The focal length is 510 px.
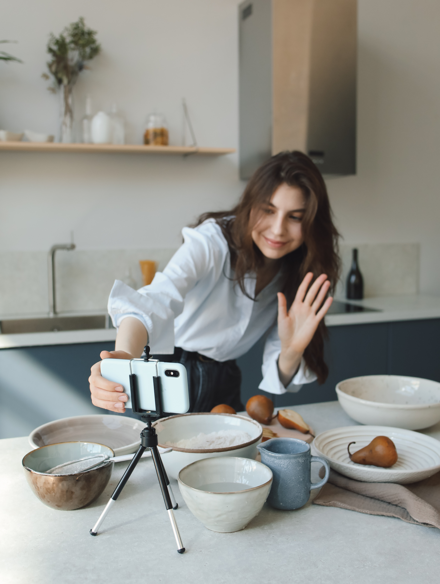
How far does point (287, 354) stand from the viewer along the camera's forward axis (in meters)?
1.42

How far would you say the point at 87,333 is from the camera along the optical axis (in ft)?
6.90

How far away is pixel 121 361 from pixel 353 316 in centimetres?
197

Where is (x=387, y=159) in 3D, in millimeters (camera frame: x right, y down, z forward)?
(1055, -832, 3229)

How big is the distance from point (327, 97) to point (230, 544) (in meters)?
2.34

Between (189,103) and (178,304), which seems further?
(189,103)

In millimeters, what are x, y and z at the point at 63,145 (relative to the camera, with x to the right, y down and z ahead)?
(-709, -665, 2320)

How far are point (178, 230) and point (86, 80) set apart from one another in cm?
88

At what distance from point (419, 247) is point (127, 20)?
223 cm

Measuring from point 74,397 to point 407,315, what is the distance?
1683mm

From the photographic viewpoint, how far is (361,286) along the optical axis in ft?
10.2

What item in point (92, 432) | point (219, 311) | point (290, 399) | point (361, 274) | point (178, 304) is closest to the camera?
point (92, 432)

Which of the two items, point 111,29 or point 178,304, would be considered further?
point 111,29

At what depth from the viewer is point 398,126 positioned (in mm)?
3236

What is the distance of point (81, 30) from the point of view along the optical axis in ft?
7.91

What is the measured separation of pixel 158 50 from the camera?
267 centimetres

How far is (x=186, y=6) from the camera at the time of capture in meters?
2.71

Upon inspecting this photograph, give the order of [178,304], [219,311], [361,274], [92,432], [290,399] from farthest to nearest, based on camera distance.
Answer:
[361,274] → [290,399] → [219,311] → [178,304] → [92,432]

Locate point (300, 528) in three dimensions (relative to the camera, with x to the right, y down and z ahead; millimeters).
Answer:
(121, 353, 767)

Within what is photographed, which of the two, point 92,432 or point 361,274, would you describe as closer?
point 92,432

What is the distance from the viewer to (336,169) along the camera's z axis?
264 cm

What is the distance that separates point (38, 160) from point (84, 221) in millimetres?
362

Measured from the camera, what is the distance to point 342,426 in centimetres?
119
